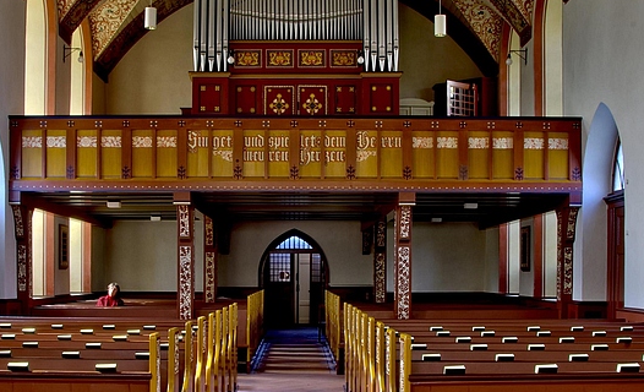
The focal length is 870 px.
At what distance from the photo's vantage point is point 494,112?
1997 cm

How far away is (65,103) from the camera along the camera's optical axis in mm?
17716

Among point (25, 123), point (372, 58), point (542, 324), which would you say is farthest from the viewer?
point (372, 58)

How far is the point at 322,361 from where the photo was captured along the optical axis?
13.9m

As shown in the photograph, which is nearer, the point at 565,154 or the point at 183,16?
the point at 565,154

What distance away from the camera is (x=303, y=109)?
18349mm

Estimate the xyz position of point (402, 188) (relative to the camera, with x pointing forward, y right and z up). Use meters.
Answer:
(13.94, 1.27, 0.13)

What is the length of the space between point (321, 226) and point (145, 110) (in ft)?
17.1

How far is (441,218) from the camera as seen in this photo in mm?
19925

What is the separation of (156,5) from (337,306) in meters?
9.62

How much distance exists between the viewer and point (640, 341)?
7.40 meters

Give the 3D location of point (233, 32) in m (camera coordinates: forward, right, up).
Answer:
(18.39, -1.88, 3.46)

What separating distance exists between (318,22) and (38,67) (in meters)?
5.85

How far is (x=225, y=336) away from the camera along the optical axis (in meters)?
9.54

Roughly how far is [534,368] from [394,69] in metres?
13.6

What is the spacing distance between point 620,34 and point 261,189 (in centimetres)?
575

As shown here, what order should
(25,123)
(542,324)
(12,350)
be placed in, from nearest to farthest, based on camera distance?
(12,350)
(542,324)
(25,123)

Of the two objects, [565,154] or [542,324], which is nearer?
[542,324]

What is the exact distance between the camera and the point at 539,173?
1421 centimetres

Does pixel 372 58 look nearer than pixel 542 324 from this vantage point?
No

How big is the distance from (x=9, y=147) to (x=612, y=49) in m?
9.35

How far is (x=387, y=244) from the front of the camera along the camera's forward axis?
70.3 ft

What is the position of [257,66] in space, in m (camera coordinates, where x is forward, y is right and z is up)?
(18.31, -1.36, 2.72)
